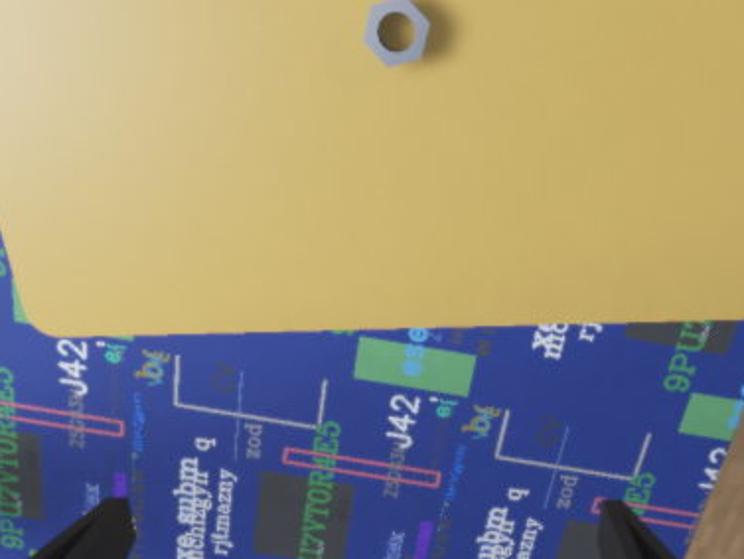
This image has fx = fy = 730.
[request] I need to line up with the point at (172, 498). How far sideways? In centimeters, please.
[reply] About 14.3 cm to the left, I think.
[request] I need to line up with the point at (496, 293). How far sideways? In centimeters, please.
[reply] About 4.2 cm to the right, I think.
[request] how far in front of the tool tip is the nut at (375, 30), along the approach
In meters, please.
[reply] 0.242 m or so.
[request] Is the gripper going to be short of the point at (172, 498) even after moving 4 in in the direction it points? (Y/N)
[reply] Y.
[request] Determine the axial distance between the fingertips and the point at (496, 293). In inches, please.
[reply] Roughly 9.9 in.
